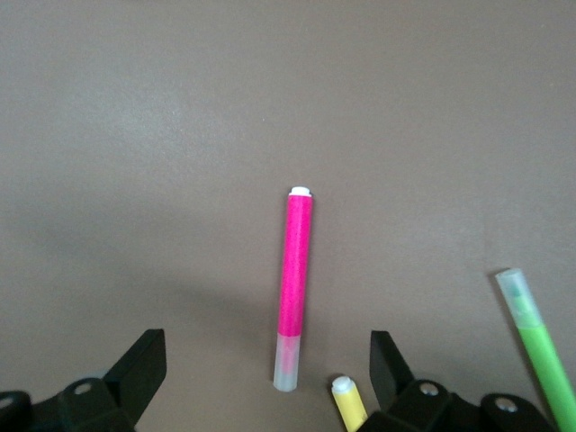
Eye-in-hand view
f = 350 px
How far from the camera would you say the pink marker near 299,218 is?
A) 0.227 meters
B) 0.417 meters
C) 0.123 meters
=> A) 0.227 meters
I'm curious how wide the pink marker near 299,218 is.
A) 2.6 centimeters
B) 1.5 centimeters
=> B) 1.5 centimeters
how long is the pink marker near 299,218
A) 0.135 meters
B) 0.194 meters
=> A) 0.135 meters
